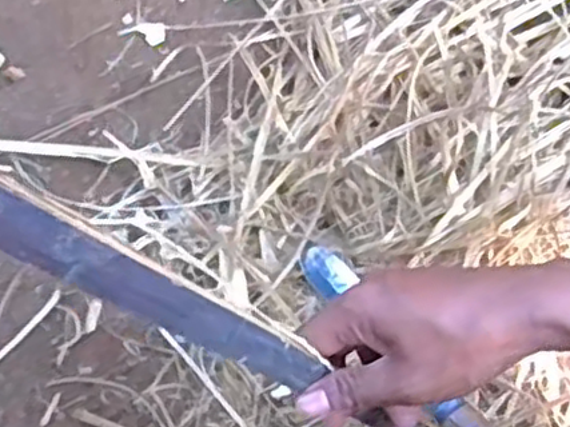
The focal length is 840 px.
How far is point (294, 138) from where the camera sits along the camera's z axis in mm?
881

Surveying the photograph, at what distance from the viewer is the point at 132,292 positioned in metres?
0.336

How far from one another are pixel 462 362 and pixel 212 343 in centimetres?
11.3

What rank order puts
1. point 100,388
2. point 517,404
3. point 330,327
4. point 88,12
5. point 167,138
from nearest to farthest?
point 330,327
point 517,404
point 100,388
point 167,138
point 88,12

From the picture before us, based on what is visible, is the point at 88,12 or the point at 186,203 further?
the point at 88,12

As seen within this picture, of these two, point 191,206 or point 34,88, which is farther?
point 34,88

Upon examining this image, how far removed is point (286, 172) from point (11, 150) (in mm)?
296

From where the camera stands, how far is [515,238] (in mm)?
731

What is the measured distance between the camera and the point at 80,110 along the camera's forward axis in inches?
38.94

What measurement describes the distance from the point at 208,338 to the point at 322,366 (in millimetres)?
75

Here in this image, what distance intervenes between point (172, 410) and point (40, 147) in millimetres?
327

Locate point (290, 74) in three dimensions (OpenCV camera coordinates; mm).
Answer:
(8, -154, 962)

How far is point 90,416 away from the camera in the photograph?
2.654 feet

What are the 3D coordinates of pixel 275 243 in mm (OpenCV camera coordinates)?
(-8, 31, 860)

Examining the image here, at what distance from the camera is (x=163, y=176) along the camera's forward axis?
2.982ft

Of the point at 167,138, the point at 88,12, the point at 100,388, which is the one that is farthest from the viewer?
the point at 88,12

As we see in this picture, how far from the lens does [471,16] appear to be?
89.6 centimetres

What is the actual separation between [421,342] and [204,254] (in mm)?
496

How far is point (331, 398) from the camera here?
1.355 feet

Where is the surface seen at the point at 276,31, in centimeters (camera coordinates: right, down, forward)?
(-0.6, -19.9, 95.9)

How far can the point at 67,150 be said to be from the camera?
933 mm

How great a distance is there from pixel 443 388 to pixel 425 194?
44.1 centimetres

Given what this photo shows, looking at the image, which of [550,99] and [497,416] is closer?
[497,416]
